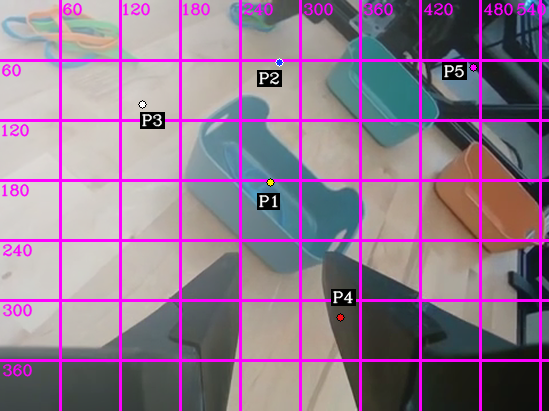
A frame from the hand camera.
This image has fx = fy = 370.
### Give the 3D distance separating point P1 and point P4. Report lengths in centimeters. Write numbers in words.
twenty-nine centimetres

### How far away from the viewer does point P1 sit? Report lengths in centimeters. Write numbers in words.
thirty-eight centimetres

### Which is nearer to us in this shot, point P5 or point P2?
point P2

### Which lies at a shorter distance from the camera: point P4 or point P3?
point P4

